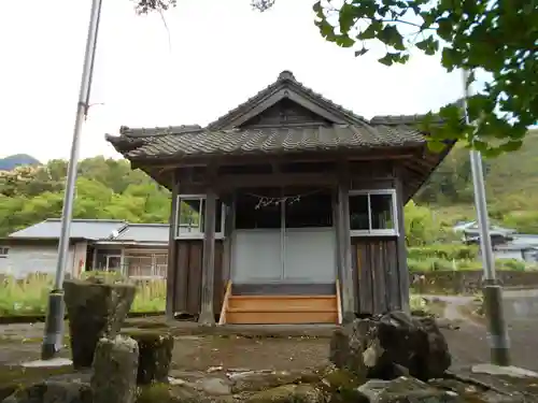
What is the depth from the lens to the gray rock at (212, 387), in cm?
330.1
